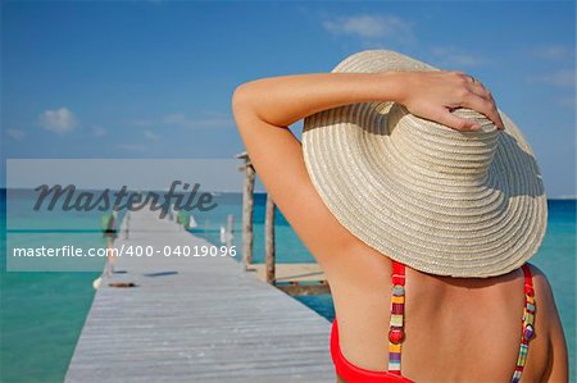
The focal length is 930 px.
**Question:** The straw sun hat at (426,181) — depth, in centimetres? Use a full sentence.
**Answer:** From where the picture was taken, the straw sun hat at (426,181) is about 156.4 cm away.

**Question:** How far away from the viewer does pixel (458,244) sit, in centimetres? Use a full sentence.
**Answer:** In camera coordinates, pixel (458,244) has a depth of 158.3 cm.

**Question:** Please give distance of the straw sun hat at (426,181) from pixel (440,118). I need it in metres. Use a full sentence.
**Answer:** A straight line from the straw sun hat at (426,181) to pixel (440,118) would be 0.122 m long.

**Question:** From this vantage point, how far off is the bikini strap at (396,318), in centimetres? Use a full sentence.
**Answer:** The depth of the bikini strap at (396,318) is 150.5 cm.

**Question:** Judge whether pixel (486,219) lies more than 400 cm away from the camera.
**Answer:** Nope.

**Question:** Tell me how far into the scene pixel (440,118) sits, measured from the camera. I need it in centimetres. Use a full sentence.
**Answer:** In camera coordinates, pixel (440,118) has a depth of 149.4 cm.

